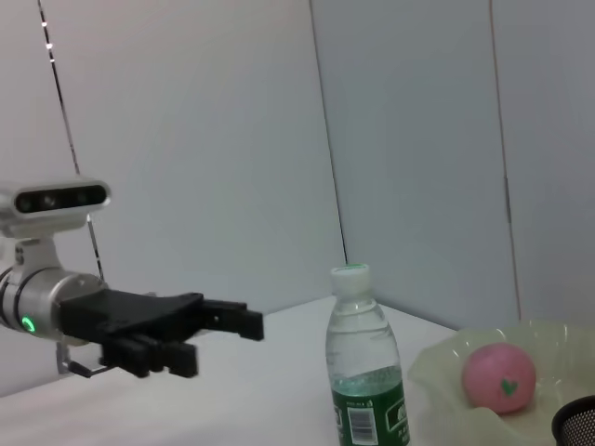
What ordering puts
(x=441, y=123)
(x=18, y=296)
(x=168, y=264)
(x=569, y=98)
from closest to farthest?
1. (x=18, y=296)
2. (x=569, y=98)
3. (x=441, y=123)
4. (x=168, y=264)

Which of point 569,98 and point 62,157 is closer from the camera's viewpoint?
point 569,98

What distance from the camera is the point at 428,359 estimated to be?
560 millimetres

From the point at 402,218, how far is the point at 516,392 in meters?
0.356

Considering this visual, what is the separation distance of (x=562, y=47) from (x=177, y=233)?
0.589 m

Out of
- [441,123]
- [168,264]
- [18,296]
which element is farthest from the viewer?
[168,264]

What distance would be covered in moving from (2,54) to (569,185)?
69.8 centimetres

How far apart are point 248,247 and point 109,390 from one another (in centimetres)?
31.0

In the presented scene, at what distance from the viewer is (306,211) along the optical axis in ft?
3.192

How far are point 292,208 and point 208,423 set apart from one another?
434 millimetres

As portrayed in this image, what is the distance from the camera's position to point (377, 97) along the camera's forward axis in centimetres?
81.1

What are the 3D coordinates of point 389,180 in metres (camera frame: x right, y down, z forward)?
(0.127, -0.065, 0.837)

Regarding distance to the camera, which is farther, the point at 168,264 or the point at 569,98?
the point at 168,264

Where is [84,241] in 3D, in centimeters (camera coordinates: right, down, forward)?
(-31.9, 2.4, 82.6)

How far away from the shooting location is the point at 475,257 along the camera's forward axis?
0.702 meters

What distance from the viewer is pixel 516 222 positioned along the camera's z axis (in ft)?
2.055

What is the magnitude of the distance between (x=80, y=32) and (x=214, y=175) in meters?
0.273

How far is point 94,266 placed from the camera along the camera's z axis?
2.745ft

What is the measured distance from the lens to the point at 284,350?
30.92 inches

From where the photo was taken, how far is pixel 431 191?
0.750 m

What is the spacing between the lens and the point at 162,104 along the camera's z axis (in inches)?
33.15

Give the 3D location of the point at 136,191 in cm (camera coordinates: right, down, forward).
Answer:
(-25.0, -4.9, 84.3)

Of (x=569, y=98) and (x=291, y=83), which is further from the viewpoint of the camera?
(x=291, y=83)
